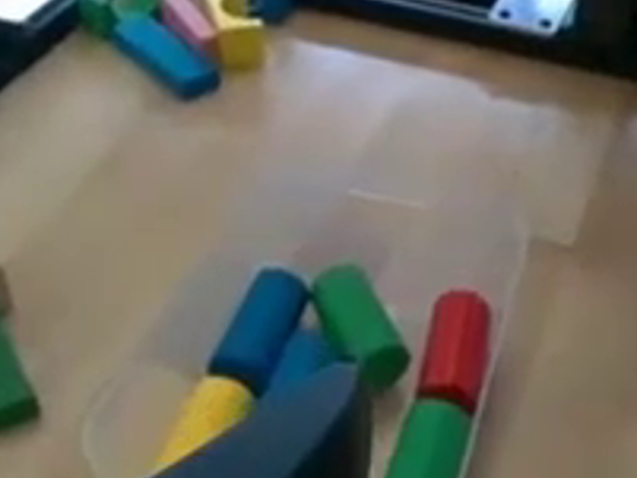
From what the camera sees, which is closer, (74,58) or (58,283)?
(58,283)

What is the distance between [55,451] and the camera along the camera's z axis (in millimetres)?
478

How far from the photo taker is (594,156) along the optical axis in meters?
0.64

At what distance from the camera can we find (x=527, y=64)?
2.365 feet

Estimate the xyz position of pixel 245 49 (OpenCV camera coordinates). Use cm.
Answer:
(-4.7, -13.0, 70.9)

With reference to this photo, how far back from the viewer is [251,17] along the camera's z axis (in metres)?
0.75

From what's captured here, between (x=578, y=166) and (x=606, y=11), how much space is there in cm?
13.4

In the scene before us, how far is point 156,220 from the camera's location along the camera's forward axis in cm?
59.8

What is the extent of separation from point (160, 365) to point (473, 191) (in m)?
0.22

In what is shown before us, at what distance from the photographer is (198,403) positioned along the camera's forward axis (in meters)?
0.45

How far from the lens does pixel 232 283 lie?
558 mm

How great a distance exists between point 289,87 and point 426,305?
0.731ft

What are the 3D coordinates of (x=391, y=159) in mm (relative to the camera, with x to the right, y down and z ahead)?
(47, -49, 638)

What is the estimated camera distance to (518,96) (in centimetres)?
68.9

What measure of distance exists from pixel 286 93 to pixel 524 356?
0.27m

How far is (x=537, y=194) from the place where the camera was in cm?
61.1

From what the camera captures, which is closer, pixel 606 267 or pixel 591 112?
pixel 606 267

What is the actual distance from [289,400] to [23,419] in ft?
1.39

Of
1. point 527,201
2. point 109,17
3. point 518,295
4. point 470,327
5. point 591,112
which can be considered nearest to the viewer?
point 470,327

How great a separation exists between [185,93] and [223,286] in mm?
183

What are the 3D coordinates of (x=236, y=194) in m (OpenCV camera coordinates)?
(-0.046, -0.026, 0.615)

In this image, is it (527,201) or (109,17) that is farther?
(109,17)

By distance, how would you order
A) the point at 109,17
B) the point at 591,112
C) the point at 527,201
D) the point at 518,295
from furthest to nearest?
the point at 109,17, the point at 591,112, the point at 527,201, the point at 518,295
